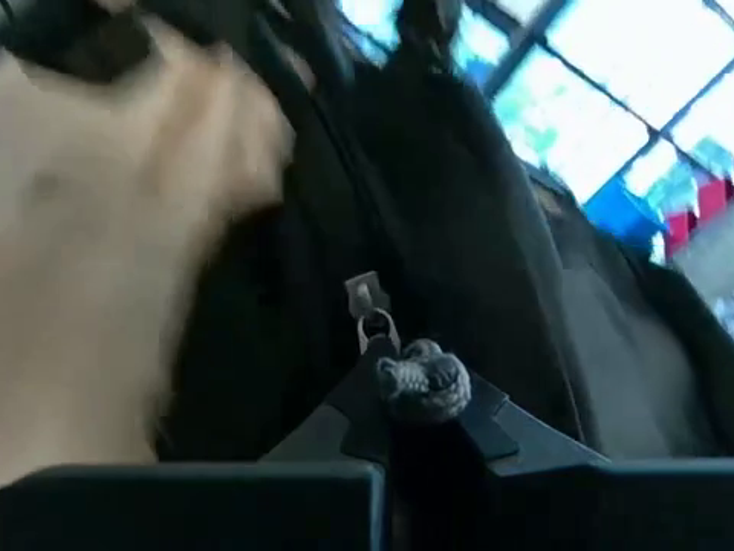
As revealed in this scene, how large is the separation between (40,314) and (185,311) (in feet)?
0.208

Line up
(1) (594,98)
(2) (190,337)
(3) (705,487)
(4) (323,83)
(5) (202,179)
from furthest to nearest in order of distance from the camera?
(1) (594,98) → (5) (202,179) → (2) (190,337) → (4) (323,83) → (3) (705,487)

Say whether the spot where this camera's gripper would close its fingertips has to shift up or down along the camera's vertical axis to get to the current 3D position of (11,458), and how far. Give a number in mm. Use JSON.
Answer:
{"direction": "down", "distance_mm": 43}

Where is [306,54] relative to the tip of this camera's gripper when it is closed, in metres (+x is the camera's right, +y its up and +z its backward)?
(-0.031, 0.104, -0.080)

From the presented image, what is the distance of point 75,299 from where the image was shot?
0.217 m

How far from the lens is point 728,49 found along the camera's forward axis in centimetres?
382.6

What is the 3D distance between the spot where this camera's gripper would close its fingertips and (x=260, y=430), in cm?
13.1

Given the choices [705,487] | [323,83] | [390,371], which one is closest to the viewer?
[705,487]

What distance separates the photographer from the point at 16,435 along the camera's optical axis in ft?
0.549

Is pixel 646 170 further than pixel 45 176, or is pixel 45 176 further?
pixel 646 170

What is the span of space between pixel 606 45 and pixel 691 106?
1.003 metres

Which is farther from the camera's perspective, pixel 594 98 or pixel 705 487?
pixel 594 98

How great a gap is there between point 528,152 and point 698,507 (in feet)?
14.969

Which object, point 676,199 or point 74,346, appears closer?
point 74,346

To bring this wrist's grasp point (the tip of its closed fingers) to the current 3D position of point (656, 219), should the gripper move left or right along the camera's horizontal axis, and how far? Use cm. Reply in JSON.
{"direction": "right", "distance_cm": 238.4}

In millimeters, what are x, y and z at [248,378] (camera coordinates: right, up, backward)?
(-56, -49, -233)

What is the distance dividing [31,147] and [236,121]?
0.588 feet

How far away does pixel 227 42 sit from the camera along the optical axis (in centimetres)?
18.7

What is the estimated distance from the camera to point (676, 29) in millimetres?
3692

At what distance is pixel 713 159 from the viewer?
4344mm

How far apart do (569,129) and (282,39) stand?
447.3cm

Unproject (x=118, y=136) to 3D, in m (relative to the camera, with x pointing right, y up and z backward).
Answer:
(-0.162, 0.090, -0.317)

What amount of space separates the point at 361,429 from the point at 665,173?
5.254 meters

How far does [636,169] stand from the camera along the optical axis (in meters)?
4.441

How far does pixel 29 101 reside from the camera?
29.4 cm

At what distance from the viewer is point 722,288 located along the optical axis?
13.190ft

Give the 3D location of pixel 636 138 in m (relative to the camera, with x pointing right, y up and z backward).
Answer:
(2.308, 1.171, -4.269)
